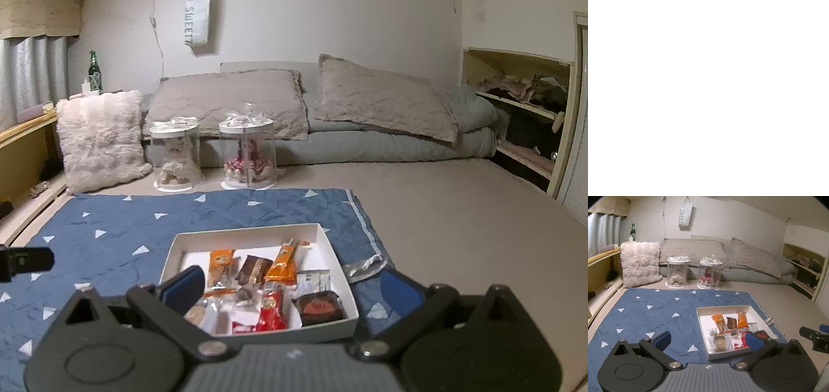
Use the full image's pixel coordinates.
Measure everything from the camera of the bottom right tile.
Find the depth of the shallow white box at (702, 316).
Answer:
approx. 23.2 inches
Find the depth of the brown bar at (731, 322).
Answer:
approx. 22.1 inches
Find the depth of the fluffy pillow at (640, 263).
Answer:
approx. 27.7 inches
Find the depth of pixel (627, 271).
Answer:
approx. 26.1 inches
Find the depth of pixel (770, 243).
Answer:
approx. 50.9 inches
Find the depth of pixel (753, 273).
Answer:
approx. 45.7 inches
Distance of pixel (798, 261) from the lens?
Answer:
approx. 45.5 inches
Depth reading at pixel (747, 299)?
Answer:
approx. 31.5 inches
